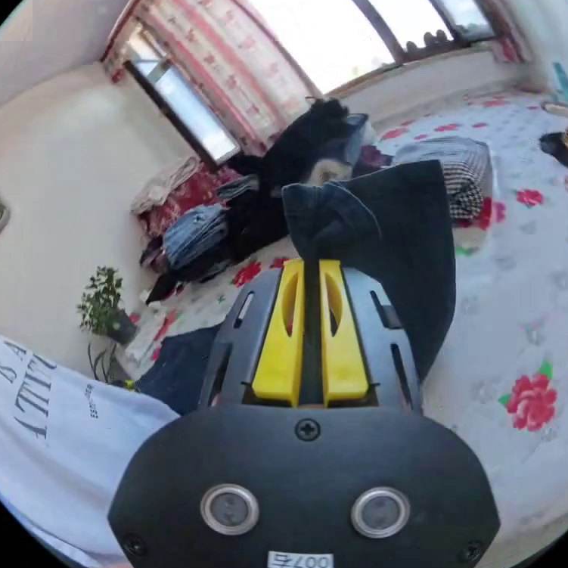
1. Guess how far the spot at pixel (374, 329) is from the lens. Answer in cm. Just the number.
7.5
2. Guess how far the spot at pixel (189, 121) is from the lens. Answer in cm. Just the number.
143.3
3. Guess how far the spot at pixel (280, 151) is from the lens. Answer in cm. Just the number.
50.0
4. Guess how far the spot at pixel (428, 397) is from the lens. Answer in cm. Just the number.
22.1
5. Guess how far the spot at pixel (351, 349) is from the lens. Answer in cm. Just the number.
7.0
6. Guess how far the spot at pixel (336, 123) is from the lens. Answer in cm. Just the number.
41.1
